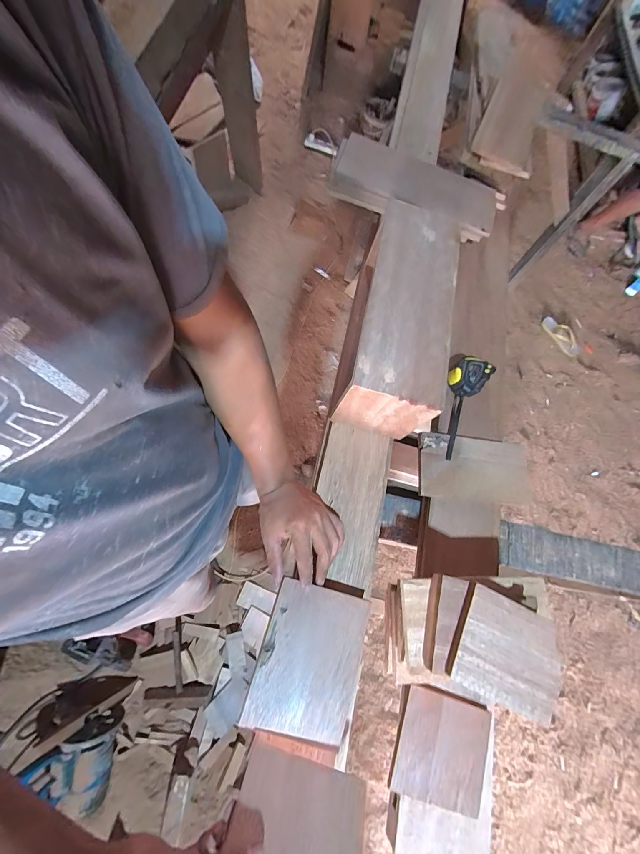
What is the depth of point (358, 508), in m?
0.529
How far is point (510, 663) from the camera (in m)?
0.387
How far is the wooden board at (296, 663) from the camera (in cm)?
44.0
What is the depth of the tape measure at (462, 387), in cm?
61.1
